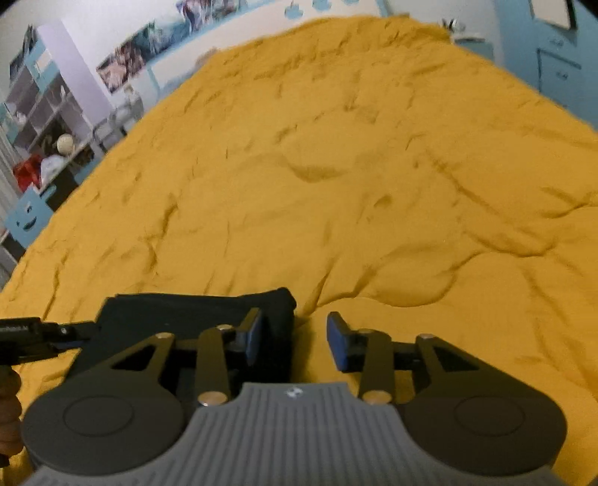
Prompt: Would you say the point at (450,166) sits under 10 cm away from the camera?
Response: no

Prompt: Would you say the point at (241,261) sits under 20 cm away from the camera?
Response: no

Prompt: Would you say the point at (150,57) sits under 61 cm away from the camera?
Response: no

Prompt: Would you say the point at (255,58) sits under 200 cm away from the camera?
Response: yes

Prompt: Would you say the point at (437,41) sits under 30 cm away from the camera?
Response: no

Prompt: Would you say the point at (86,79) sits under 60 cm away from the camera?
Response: no

